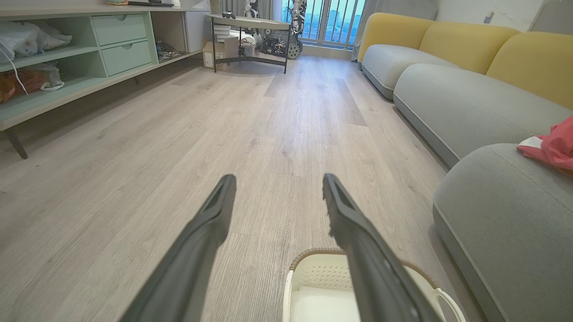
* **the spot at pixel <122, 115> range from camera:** 48 in.
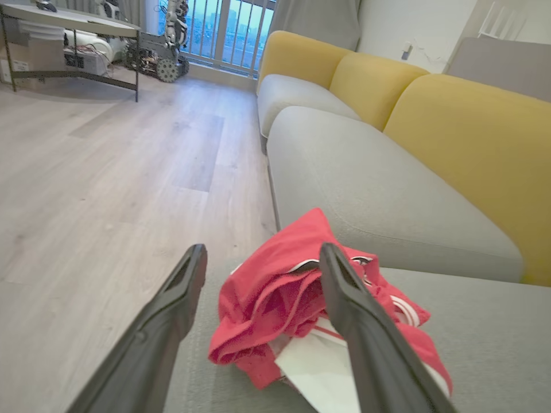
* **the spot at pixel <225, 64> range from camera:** 135 in.
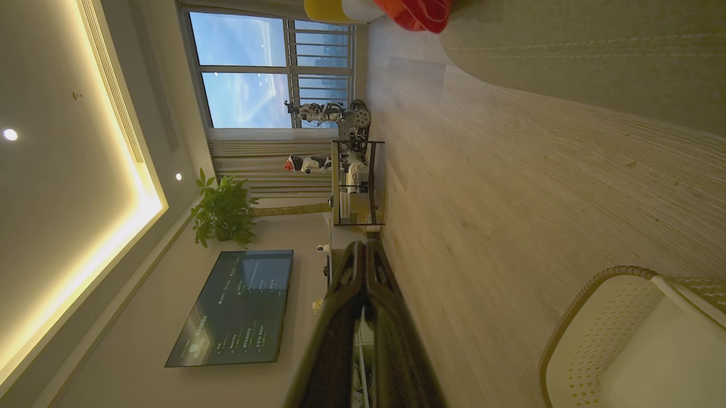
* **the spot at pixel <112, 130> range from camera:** 103 in.
